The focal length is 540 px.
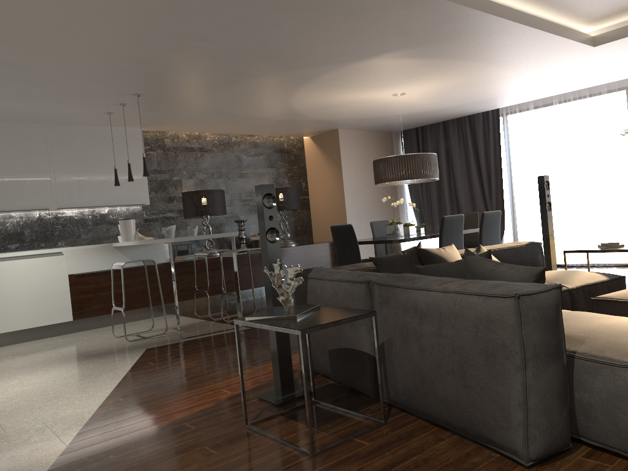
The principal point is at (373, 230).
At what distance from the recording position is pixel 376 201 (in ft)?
30.4

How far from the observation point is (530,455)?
2.06 metres

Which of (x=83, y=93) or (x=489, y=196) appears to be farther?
(x=489, y=196)

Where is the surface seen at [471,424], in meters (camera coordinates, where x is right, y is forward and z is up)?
(0.42, 2.28, -0.82)

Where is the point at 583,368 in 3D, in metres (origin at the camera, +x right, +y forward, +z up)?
(0.84, 2.16, -0.56)

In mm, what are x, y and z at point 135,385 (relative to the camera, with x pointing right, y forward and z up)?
(-1665, 3779, -1088)

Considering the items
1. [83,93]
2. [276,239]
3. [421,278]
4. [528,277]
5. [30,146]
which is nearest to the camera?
[528,277]

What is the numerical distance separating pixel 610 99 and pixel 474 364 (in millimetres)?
6557

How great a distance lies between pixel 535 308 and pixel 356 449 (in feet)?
3.36

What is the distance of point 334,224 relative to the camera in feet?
29.5

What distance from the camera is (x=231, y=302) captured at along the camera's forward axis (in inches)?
301

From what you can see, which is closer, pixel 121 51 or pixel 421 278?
pixel 421 278

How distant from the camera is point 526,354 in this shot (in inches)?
80.7

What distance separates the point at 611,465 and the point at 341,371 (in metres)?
1.61

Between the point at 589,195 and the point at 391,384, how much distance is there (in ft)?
20.1

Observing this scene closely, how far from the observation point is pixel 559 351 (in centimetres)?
212

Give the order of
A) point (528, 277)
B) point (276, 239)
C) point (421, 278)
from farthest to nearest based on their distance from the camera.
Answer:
point (276, 239)
point (421, 278)
point (528, 277)

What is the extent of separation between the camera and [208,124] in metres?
7.38

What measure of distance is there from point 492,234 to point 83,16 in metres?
4.50

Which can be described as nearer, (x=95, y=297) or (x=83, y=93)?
(x=83, y=93)

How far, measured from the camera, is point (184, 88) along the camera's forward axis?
18.0ft

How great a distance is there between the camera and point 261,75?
5258 millimetres

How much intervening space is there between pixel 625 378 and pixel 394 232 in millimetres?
4481
